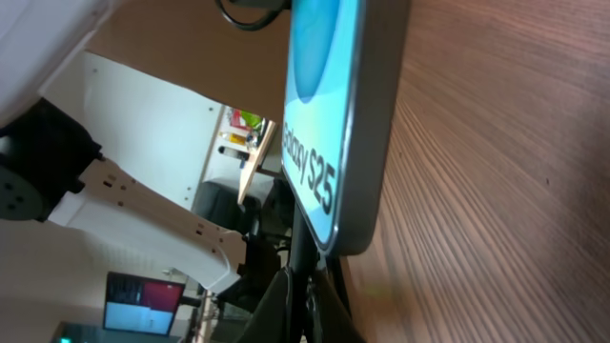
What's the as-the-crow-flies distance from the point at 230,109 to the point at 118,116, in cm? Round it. About 93 centimeters
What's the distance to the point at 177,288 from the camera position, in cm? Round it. About 151 centimeters
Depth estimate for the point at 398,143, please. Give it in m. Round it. About 0.41 meters
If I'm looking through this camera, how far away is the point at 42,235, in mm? About 2826 millimeters
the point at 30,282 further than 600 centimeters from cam No
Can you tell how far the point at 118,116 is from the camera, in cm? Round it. About 249 centimeters
